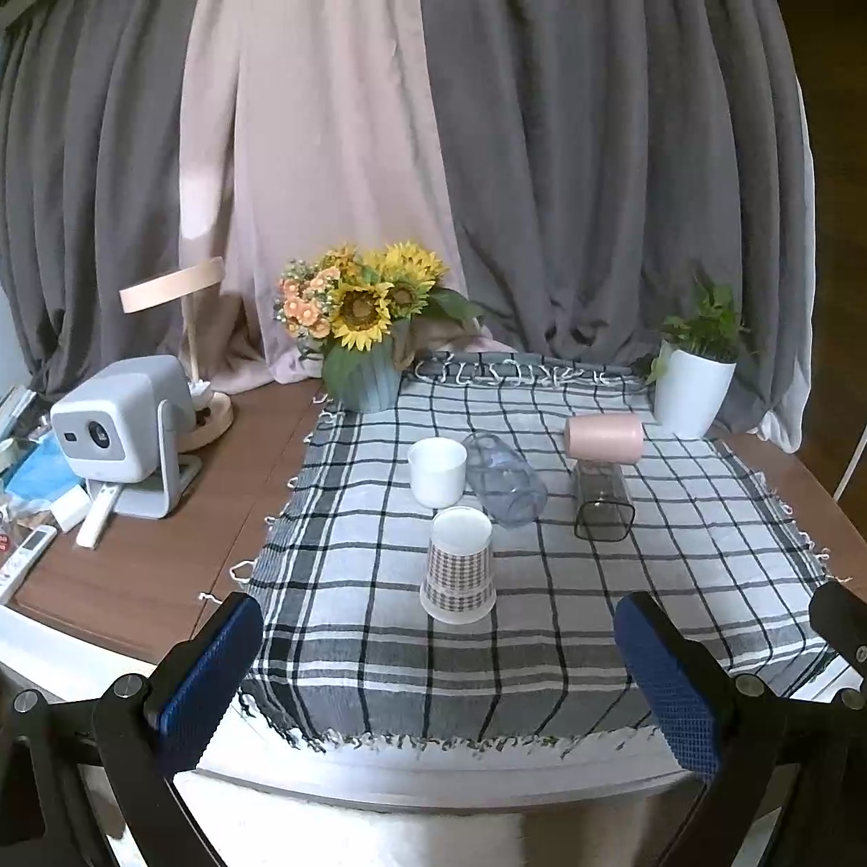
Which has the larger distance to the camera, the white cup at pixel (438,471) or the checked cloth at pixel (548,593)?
white cup

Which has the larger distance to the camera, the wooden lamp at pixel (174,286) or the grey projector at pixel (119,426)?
wooden lamp

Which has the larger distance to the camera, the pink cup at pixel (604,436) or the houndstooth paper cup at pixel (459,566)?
pink cup

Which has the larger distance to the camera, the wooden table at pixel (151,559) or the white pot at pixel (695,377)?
white pot

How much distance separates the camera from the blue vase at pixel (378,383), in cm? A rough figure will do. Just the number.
68

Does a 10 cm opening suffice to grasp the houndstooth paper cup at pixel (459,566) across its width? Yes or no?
yes

